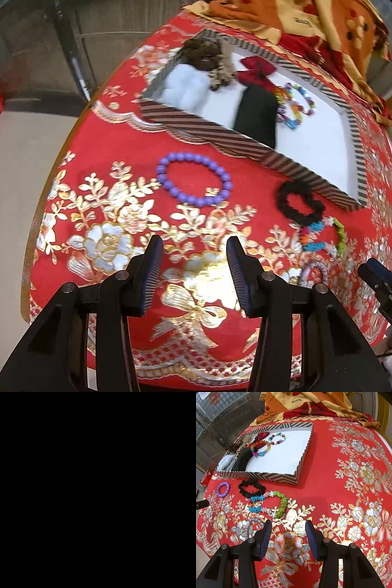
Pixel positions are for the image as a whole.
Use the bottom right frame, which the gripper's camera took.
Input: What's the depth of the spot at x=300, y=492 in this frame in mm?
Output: About 182 millimeters
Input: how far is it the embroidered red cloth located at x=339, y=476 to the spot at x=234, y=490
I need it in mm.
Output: About 272 millimeters
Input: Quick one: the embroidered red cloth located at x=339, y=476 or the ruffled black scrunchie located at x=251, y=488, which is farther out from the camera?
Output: The ruffled black scrunchie
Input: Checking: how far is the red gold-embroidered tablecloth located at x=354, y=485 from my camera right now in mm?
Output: About 165 millimeters
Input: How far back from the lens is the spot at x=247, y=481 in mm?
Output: About 214 millimeters
